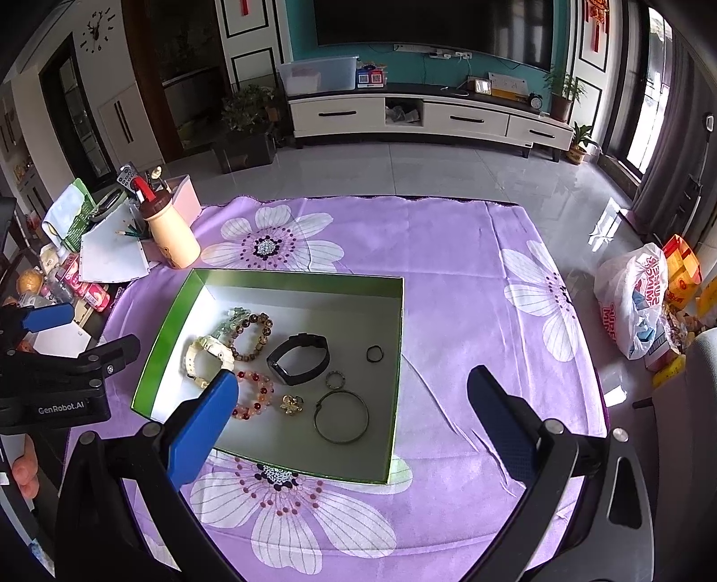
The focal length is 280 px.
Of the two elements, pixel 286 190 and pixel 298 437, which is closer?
pixel 298 437

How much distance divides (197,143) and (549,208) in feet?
9.92

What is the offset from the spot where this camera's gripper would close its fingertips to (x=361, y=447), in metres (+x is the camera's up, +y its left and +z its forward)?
(-0.123, -0.006, 0.121)

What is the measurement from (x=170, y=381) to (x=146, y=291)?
0.750ft

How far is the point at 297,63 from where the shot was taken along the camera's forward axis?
119.7cm

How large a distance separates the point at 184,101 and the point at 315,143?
2002mm

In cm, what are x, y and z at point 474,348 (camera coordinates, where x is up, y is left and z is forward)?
(-7.0, -14.7, 31.0)

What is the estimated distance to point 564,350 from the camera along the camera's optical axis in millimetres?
290

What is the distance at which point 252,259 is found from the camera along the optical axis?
43.1 centimetres

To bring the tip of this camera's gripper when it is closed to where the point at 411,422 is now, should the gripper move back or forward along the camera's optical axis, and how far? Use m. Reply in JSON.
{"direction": "forward", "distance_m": 0.136}

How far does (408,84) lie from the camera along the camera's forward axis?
1.49 metres

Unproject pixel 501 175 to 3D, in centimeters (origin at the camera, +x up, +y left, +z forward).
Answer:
(71.3, -90.0, 141.4)

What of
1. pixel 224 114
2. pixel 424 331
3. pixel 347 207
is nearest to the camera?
pixel 424 331

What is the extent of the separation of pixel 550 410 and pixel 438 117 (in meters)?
1.75

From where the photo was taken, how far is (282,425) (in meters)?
0.27

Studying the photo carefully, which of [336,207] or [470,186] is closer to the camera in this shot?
[336,207]

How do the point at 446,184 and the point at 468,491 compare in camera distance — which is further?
the point at 446,184

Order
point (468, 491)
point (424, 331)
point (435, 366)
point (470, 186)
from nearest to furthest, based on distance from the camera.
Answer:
point (468, 491), point (435, 366), point (424, 331), point (470, 186)

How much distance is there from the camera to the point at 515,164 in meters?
1.52

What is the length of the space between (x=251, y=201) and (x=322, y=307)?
0.32 meters

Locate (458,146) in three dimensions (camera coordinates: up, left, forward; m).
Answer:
(1.012, -0.725, 1.634)

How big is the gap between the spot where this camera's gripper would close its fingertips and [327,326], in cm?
21.6

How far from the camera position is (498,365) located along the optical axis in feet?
0.96

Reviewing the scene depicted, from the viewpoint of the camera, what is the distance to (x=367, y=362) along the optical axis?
0.31m

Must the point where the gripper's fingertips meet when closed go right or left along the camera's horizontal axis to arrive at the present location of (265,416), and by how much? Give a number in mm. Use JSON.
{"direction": "left", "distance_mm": 100}

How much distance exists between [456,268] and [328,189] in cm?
112.4

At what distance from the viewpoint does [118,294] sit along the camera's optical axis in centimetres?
41.0
